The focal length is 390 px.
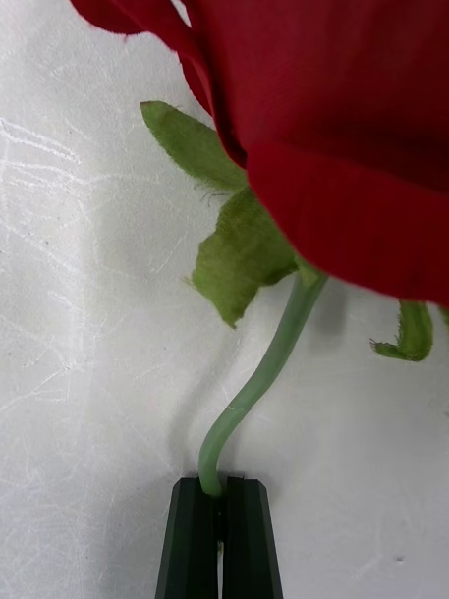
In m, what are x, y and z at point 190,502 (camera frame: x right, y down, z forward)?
(-0.008, 0.049, 0.093)

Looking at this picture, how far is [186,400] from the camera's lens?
97 millimetres

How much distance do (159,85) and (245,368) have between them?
6.7 centimetres

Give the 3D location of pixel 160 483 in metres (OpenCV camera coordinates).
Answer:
(-0.017, 0.049, 0.101)

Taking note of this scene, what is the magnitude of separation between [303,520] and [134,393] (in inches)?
2.36

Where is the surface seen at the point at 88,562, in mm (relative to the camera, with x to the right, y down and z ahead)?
(-37, 72, 105)

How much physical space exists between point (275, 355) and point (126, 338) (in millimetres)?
37

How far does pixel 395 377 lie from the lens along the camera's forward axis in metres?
0.10

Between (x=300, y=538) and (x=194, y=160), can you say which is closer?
(x=194, y=160)

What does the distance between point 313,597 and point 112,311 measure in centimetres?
10.3

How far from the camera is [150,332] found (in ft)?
0.30

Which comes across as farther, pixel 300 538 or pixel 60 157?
pixel 300 538

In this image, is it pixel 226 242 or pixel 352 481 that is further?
pixel 352 481

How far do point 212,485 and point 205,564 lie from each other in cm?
2.0

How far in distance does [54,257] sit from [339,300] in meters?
0.07

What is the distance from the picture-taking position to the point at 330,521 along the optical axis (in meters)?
0.11

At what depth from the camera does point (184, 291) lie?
3.58 inches

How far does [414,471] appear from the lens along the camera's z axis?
4.20 inches

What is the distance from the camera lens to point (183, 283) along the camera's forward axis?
9.1 cm

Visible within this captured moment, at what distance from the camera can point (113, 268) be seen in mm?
89

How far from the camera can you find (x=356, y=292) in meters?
0.09
